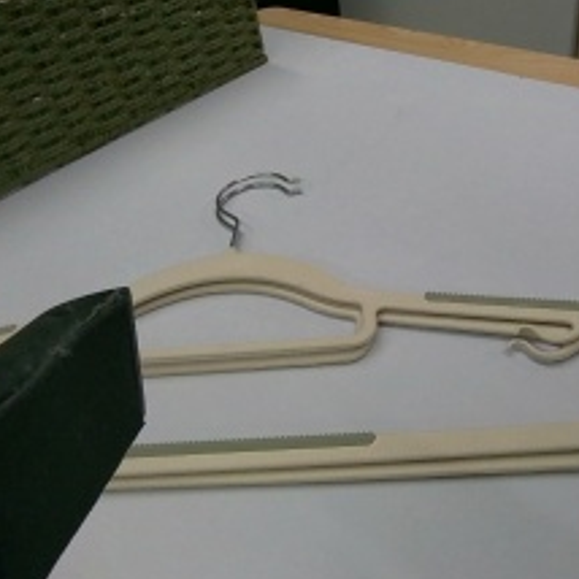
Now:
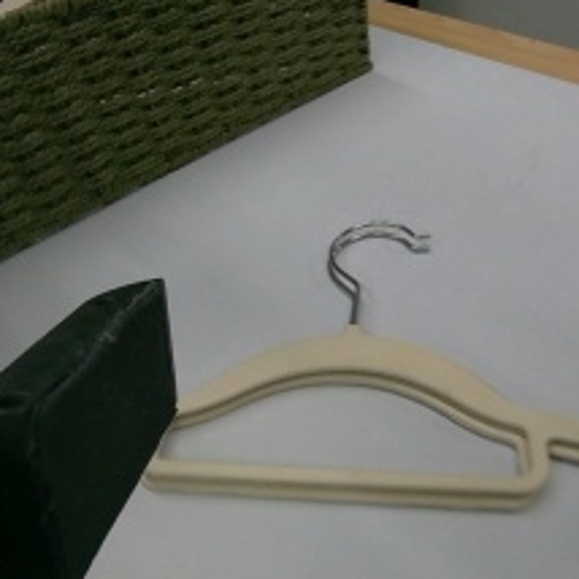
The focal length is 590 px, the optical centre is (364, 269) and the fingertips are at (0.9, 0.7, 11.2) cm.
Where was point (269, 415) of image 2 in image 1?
[160, 320]
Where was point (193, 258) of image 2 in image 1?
[103, 218]
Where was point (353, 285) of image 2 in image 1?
[234, 220]
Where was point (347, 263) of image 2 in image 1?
[231, 207]
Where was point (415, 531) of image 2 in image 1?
[269, 383]
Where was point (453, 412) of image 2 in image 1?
[307, 301]
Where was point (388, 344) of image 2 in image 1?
[255, 258]
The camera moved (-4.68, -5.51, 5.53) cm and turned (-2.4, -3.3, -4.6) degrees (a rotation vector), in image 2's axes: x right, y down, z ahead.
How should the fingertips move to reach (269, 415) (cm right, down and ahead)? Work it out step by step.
Same point in image 1: (160, 320)
Lens distortion: small
Corrected for the turn = (160, 320) rotated by (2.4, 3.3, 4.6) degrees = (195, 280)
Parallax in y = 280 - 415 = -135 px
Pixels from centre = 280 - 269 = 11 px
Depth = (focal length * move down - pixels from centre * move ahead) / parallax = (590 * (-5.51) - 11 * 5.53) / (-135) = (-3250.9 - 60.83) / (-135) = -3311.73 / (-135) = 24.5 cm
Right of the camera = (x - centre x) * depth / focal length = (269 - 364) * 24.5 / 590 = -3.9 cm
Down from the camera = (y - centre y) * depth / focal length = (415 - 269) * 24.5 / 590 = 6.1 cm
From the fingertips = (right, down, depth) - fingertips = (-3.9, 6.1, 24.5) - (0.9, 0.7, 11.2) = (-4.8, 5.4, 13.3) cm
Is that point where the fingertips would close? no
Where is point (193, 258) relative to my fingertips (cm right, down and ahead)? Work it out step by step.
Same point in image 1: (103, 218)
Lens distortion: small
Corrected for the turn = (103, 218) rotated by (2.4, 3.3, 4.6) degrees = (147, 175)
Parallax in y = 175 - 258 = -83 px
Pixels from centre = 175 - 269 = -94 px
Depth = (focal length * move down - pixels from centre * move ahead) / parallax = (590 * (-5.51) - (-94) * 5.53) / (-83) = (-3250.9 - (-519.82)) / (-83) = -2731.08 / (-83) = 32.9 cm
Right of the camera = (x - centre x) * depth / focal length = (193 - 364) * 32.9 / 590 = -9.5 cm
Down from the camera = (y - centre y) * depth / focal length = (258 - 269) * 32.9 / 590 = -0.6 cm
From the fingertips = (right, down, depth) - fingertips = (-9.5, -0.6, 32.9) - (0.9, 0.7, 11.2) = (-10.4, -1.3, 21.7) cm
Is that point where the fingertips would close? no
